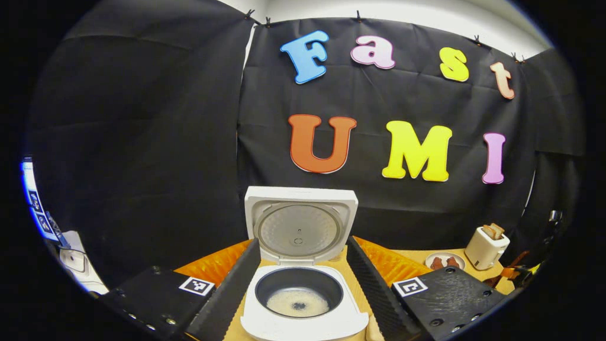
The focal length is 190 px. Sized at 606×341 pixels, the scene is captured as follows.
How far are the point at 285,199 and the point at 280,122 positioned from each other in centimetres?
62.4

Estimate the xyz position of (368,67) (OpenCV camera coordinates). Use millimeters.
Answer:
(314, -553, 736)

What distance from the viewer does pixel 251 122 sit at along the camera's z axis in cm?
88.3

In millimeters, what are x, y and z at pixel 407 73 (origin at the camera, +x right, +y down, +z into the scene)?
(498, -519, 684)

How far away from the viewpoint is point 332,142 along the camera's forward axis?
0.830m

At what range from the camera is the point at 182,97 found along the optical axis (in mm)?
610

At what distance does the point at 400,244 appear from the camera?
2.511 feet

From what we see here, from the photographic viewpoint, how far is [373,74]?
0.737 metres

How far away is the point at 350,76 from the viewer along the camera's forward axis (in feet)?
2.514

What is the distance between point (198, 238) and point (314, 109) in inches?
35.04

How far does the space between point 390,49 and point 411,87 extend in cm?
25.5

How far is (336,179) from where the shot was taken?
0.843m

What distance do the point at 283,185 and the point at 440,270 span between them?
0.841m

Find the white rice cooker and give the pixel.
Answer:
[305, 322]

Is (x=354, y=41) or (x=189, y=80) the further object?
(x=354, y=41)

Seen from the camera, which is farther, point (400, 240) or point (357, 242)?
point (400, 240)

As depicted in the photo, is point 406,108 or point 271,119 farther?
point 271,119

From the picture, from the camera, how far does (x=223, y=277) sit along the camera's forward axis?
3.39 inches
